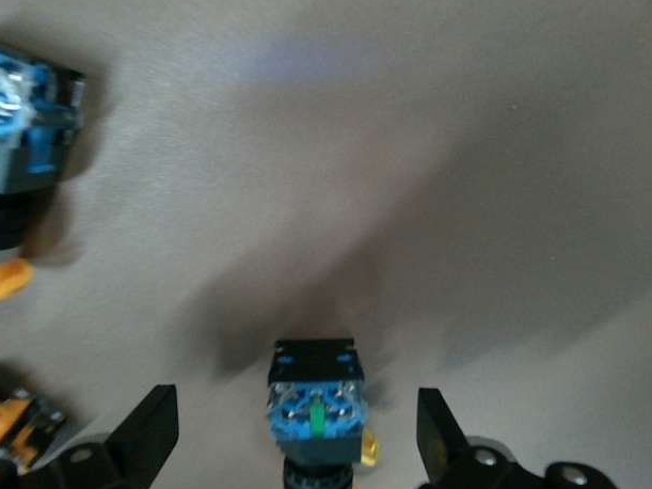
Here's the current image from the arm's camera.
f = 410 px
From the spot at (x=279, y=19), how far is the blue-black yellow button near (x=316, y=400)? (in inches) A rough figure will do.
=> around 5 in
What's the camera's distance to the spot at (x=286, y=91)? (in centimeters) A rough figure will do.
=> around 14 cm
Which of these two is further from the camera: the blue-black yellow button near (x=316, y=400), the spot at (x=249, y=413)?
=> the spot at (x=249, y=413)
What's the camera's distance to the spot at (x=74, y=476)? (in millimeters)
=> around 98 mm
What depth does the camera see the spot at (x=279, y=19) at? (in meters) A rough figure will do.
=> around 0.13 m
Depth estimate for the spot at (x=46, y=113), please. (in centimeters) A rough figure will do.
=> around 12 cm
